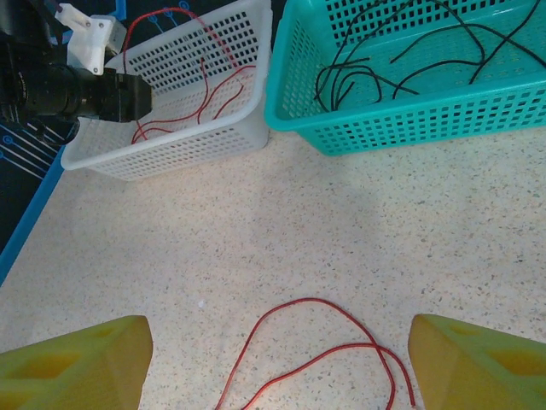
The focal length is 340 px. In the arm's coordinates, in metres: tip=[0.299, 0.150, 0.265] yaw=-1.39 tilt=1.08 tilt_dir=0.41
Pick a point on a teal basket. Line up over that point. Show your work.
Teal basket: pixel (505, 100)
Where the gripper would land: (393, 392)
Gap right in the image ≈ 0.149 m
Gap up in the image ≈ 0.219 m
Image right, in the arm's axes = (cos(yaw), sin(yaw)) = (cos(-1.39), sin(-1.39)) = (0.180, -0.984)
Image up, in the arm's axes = (-sin(yaw), cos(yaw)) = (0.984, 0.180)
Move = gap right * image right + gap up * image up = 0.149 * (0.180, -0.984) + 0.219 * (0.984, 0.180) = (0.242, -0.107) m
Goal = tip + move = (0.299, 0.150) + (0.242, -0.107) = (0.541, 0.043) m
Distance to move = sqrt(0.242^2 + (-0.107)^2) = 0.265 m
Lined up to begin with (within 0.02 m)? 0.265 >= 0.02, so no
